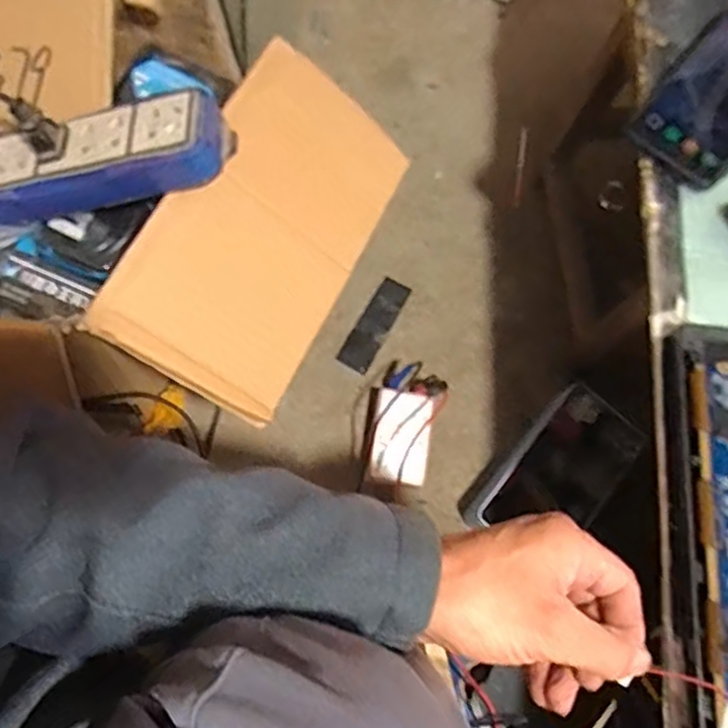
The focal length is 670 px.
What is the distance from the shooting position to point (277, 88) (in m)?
0.464

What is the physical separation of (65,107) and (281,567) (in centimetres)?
36.4

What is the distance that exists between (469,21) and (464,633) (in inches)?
30.85

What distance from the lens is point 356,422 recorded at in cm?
70.9

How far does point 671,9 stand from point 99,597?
1.874ft

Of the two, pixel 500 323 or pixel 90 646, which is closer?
pixel 90 646

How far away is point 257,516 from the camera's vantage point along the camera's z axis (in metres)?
0.313

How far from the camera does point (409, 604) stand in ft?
0.982

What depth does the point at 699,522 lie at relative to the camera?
0.404 m

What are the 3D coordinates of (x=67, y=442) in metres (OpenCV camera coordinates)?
(-0.134, 0.035, 0.303)

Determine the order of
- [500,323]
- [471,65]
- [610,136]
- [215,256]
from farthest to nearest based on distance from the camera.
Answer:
1. [471,65]
2. [500,323]
3. [610,136]
4. [215,256]

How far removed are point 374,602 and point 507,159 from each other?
63.7 centimetres

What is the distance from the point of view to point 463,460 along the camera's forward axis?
0.705m

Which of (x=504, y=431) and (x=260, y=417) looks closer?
(x=260, y=417)

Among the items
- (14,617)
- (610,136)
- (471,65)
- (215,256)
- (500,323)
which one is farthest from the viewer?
(471,65)

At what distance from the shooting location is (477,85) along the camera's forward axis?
820 millimetres

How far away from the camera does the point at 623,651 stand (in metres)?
0.314

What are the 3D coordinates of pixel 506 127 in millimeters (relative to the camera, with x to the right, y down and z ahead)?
(172, -286, 809)

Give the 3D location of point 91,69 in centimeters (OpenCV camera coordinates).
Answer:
(-18.7, -20.2, 46.1)

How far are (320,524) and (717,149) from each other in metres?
0.394

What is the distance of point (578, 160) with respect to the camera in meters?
0.708

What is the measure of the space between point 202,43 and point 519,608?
484mm
